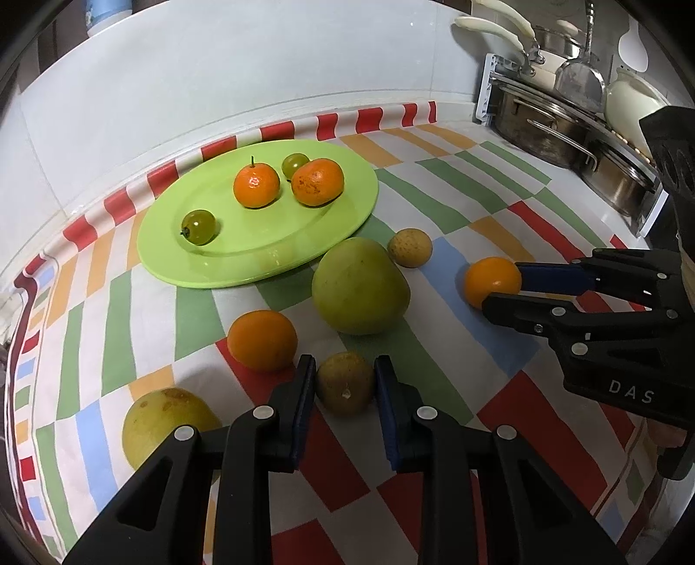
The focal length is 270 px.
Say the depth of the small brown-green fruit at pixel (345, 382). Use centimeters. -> The depth is 10 centimeters.
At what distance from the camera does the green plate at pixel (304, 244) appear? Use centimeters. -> 17 centimeters.
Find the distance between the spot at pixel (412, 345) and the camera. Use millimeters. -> Estimated at 140 millimeters.
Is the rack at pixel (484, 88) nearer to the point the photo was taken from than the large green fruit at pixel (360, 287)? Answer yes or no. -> No.
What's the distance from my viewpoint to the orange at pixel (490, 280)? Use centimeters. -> I'd estimate 13 centimeters.
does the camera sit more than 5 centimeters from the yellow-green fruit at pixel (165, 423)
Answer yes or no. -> Yes.
